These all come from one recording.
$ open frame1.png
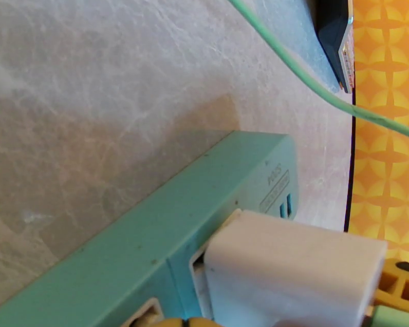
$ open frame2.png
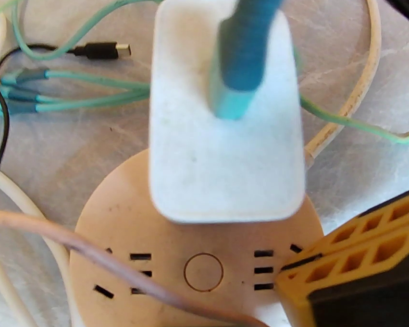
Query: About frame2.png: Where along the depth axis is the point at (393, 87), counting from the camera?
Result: roughly 0.169 metres
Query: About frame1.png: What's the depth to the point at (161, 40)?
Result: roughly 0.129 metres
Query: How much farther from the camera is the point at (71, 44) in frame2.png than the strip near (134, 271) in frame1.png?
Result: 0.063 metres
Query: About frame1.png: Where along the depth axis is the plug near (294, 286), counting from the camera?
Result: roughly 0.085 metres
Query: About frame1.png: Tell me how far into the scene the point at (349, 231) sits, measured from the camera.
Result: roughly 0.562 metres
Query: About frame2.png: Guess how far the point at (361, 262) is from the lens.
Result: roughly 0.079 metres
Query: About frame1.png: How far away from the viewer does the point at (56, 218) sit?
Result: roughly 0.097 metres
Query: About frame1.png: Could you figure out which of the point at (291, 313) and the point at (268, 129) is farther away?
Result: the point at (268, 129)
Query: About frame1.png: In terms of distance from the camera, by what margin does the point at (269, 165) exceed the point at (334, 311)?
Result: roughly 0.066 metres
